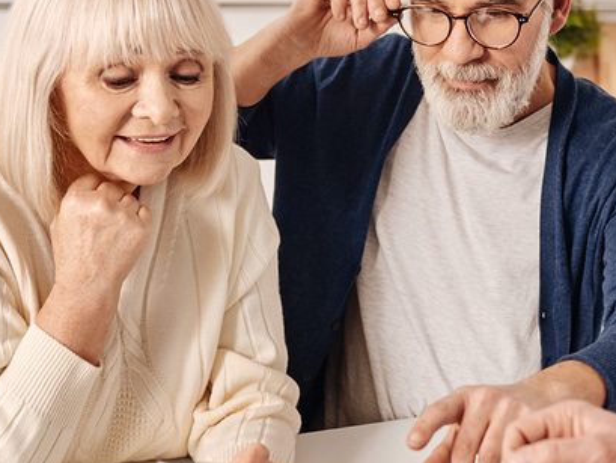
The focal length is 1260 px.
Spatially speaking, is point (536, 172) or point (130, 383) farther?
point (536, 172)

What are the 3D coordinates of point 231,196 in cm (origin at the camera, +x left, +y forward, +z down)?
(9, 158, -4)

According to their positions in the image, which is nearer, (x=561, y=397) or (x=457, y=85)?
(x=561, y=397)

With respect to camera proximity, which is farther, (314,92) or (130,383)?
(314,92)

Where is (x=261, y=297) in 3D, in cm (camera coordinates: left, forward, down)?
(6, 159, 8)

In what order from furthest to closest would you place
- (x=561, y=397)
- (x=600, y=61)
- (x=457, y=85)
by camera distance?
(x=600, y=61), (x=457, y=85), (x=561, y=397)

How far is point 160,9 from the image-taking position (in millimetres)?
1374

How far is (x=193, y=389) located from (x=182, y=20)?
437 mm

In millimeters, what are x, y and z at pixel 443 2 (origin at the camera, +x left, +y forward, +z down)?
(-189, 1741, -319)

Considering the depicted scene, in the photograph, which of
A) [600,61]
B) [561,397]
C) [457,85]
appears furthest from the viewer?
[600,61]

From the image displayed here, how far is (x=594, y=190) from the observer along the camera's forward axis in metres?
1.78

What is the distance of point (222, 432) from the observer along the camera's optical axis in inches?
58.7

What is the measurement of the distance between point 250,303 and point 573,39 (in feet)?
6.23

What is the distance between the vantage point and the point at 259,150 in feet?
6.50

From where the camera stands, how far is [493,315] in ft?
6.04

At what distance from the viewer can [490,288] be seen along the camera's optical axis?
184cm

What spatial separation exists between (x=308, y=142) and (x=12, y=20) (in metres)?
0.61

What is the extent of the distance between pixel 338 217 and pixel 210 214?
0.36 meters

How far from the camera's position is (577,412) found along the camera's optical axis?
1106mm

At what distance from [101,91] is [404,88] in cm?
65

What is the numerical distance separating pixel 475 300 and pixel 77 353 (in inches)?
27.8

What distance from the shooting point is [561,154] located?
5.92ft

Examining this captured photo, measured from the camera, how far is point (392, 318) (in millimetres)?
1885
